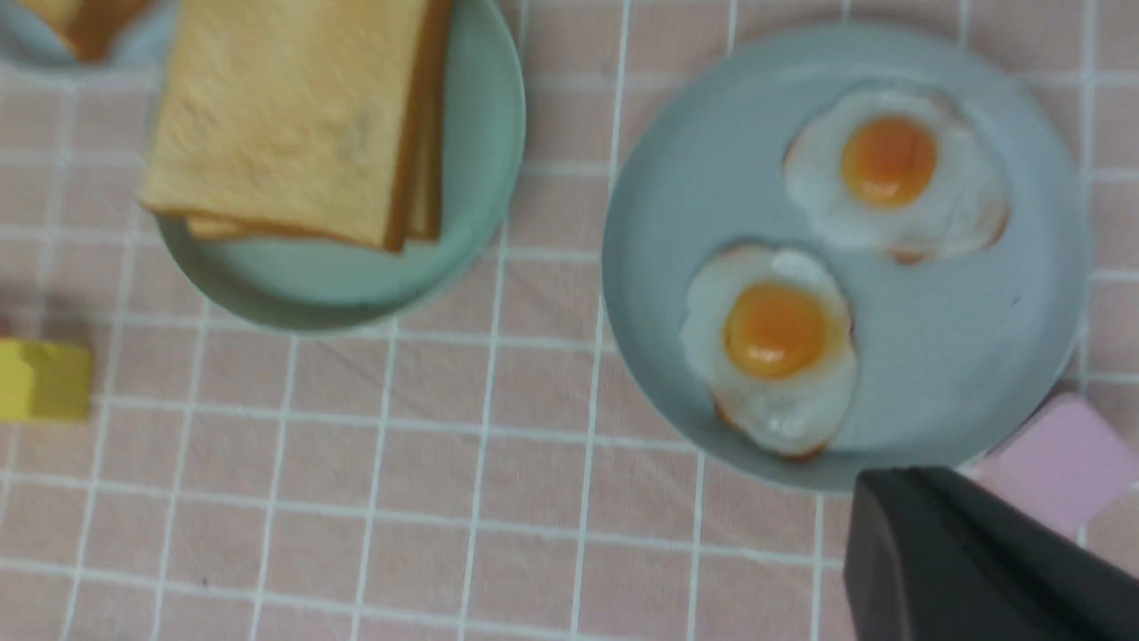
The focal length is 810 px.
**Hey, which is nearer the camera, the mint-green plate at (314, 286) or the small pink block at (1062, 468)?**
Of the mint-green plate at (314, 286) and the small pink block at (1062, 468), the lower depth value goes to the small pink block.

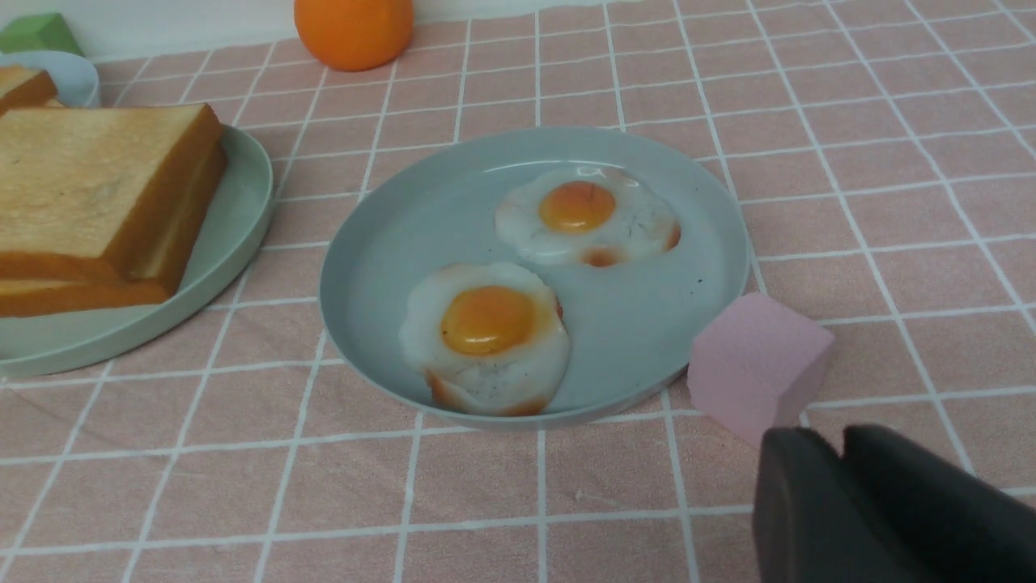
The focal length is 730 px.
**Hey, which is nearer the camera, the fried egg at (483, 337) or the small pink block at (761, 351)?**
Of the fried egg at (483, 337) and the small pink block at (761, 351), the lower depth value goes to the small pink block.

